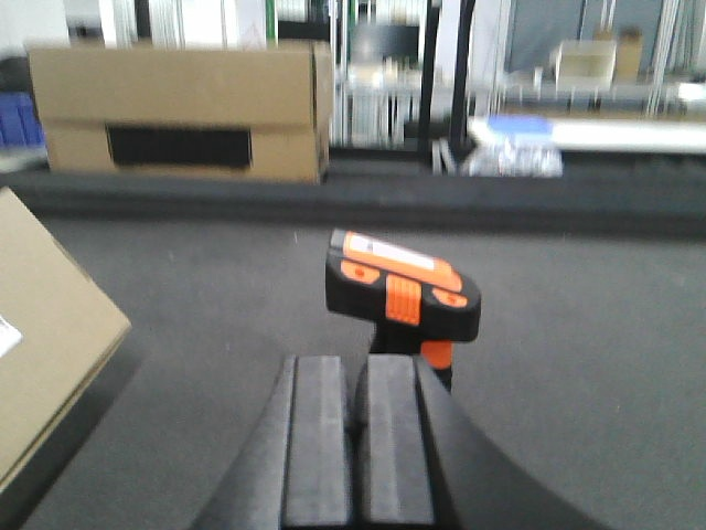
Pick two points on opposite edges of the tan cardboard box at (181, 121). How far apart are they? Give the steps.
True span ≈ 20.4 cm
Opposite edges: (181, 50), (182, 172)
Span in pixels = √((182 - 181)² + (172 - 50)²) = 122 px
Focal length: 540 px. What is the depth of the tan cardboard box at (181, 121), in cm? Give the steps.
Distance from the camera = focal length · true span / span in pixels = 540 · 20.4 / 122 = 90.3 cm
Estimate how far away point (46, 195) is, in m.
0.966
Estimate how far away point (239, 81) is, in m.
0.901
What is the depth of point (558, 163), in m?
1.600
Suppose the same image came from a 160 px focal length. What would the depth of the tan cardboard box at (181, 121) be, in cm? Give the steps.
Distance from the camera = focal length · true span / span in pixels = 160 · 20.4 / 122 = 26.8 cm
